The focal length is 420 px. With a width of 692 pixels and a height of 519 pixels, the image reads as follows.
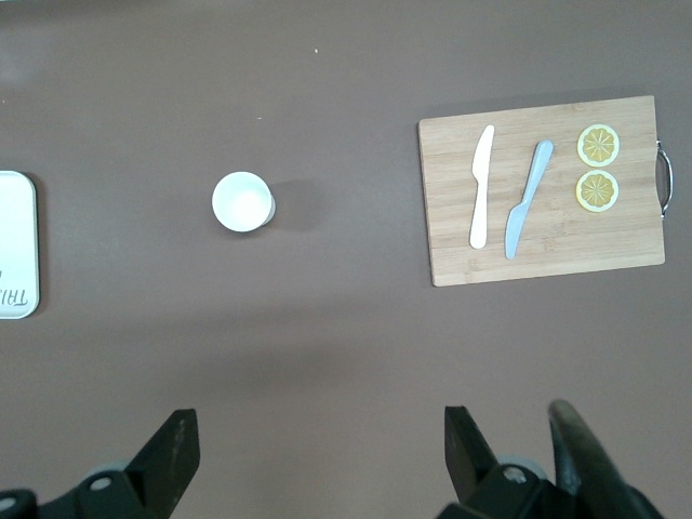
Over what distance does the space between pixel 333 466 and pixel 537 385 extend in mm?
329

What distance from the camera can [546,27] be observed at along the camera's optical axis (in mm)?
594

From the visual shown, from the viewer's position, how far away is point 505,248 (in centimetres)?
59.9

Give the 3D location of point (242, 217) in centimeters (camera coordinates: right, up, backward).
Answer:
(-14.3, 5.8, -56.4)

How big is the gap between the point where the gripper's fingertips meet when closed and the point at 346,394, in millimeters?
481

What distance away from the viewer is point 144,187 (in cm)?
61.9

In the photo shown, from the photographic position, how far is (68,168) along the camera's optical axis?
62.0cm

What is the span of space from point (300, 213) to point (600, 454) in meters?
0.54

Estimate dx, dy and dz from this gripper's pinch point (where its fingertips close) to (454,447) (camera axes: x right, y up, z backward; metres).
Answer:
(0.045, -0.001, 0.028)

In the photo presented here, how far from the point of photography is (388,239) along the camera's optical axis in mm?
613

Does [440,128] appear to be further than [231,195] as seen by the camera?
Yes

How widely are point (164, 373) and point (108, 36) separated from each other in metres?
0.51

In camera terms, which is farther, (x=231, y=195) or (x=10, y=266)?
(x=10, y=266)

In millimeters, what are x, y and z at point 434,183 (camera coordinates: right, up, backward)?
(122, 111, -597)

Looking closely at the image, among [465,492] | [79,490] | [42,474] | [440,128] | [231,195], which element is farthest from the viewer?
[42,474]

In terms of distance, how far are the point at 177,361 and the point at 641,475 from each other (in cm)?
71.5

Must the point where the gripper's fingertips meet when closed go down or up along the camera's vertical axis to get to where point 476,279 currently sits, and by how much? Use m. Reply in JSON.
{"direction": "up", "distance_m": 0.033}

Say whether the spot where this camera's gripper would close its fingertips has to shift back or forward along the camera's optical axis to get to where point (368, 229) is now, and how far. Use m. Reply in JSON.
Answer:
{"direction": "forward", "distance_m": 0.449}

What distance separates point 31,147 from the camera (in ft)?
2.04

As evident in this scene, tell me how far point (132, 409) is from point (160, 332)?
0.13 meters

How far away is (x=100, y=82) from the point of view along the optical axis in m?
0.61

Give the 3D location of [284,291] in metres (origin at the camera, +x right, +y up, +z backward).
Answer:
(-0.094, -0.045, -0.620)

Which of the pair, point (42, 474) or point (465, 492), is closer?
point (465, 492)

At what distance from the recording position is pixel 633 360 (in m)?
0.61

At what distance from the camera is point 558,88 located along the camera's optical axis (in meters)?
0.60

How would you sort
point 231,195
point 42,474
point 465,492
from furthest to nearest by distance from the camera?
point 42,474, point 231,195, point 465,492

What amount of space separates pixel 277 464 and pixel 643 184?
675 mm
